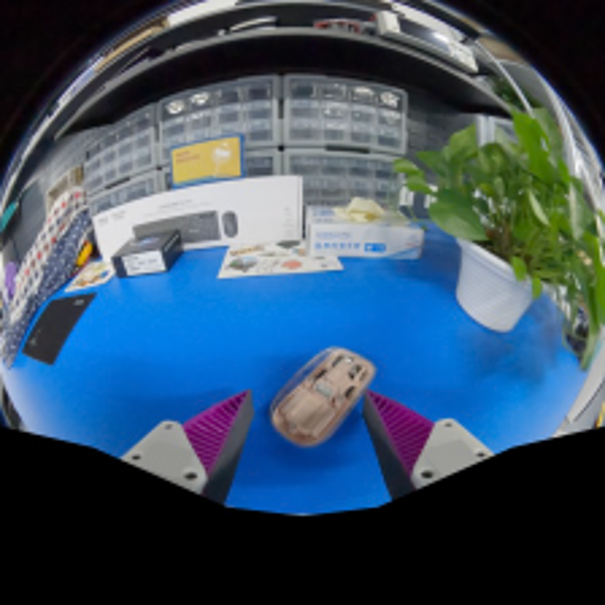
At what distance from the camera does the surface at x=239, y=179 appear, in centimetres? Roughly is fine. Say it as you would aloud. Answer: forty centimetres
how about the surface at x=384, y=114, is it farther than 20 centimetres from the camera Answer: yep
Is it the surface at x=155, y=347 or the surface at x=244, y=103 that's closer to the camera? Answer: the surface at x=155, y=347
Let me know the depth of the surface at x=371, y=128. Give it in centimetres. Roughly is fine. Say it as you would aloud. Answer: forty centimetres
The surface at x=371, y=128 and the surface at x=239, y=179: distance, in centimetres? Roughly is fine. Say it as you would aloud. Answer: thirty-one centimetres
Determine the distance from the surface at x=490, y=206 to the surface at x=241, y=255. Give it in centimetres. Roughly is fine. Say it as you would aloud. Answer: forty-nine centimetres
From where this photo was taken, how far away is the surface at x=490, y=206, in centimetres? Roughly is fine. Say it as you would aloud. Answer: thirty centimetres
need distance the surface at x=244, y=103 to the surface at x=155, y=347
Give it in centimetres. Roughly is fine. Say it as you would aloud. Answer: forty-eight centimetres
